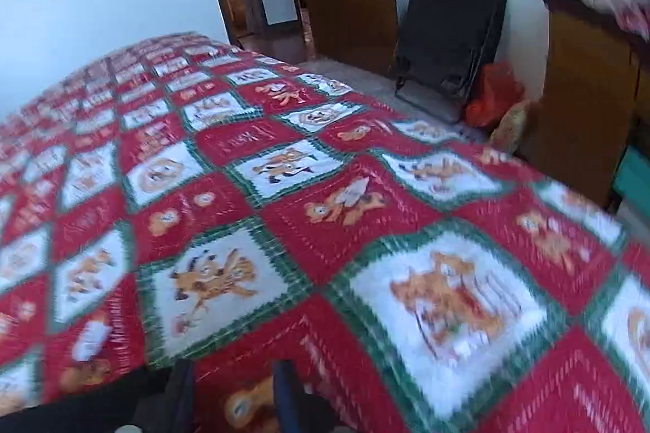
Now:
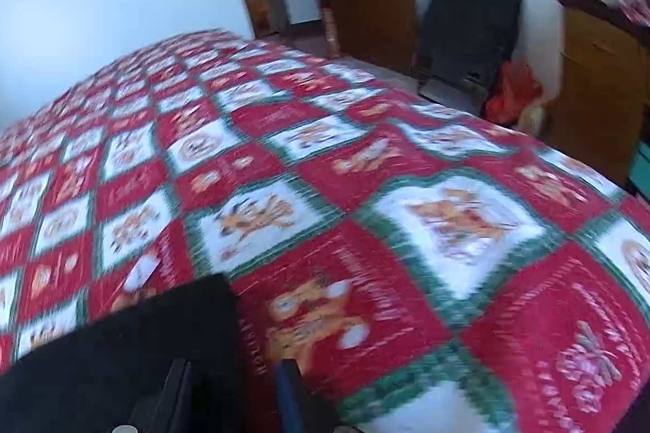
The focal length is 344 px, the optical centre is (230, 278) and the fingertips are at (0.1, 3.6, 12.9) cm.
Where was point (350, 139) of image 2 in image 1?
[323, 174]
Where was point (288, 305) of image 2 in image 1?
[244, 410]
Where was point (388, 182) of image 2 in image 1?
[367, 247]
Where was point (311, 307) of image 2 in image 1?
[268, 415]
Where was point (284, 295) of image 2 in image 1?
[240, 395]
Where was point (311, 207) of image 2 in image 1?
[276, 271]
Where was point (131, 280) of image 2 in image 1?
[80, 348]
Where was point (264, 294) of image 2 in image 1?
[219, 389]
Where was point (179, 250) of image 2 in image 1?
[131, 313]
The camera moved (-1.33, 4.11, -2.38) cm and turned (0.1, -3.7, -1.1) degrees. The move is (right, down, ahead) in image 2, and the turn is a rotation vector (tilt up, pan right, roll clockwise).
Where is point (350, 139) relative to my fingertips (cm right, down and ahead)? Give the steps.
Match in image 1: (323, 174)
Lens distortion: too large to triangulate
Depth ≈ 25.8 cm
Right of the camera ≈ 10.0 cm
Down from the camera ≈ -11.6 cm
Offset = (right, down, depth) - fingertips = (10.0, -11.6, 25.8) - (0.1, 3.6, 12.9) = (9.9, -15.2, 12.9) cm
Between the fingers? no
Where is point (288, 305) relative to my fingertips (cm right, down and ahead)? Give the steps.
Match in image 1: (244, 410)
Lens distortion: small
With the camera's turn undone = (244, 410) rotated by (-0.1, 3.7, 1.1) degrees = (264, 412)
Disparity in y = 412 - 305 = 107 px
Pixels from centre = 412 - 278 = 134 px
Depth = (focal length · move down - pixels from centre · move ahead) / disparity = (344 · 4.11 - 134 · (-2.38)) / 107 = (1413.84 - (-318.92)) / 107 = 1732.76 / 107 = 16.2 cm
Right of the camera = (x - centre x) · depth / focal length = (288 - 230) · 16.2 / 344 = 2.7 cm
Down from the camera = (y - centre y) · depth / focal length = (305 - 278) · 16.2 / 344 = 1.3 cm
Offset = (right, down, depth) - fingertips = (2.7, 1.3, 16.2) - (0.1, 3.6, 12.9) = (2.6, -2.3, 3.3) cm
Between the fingers? no
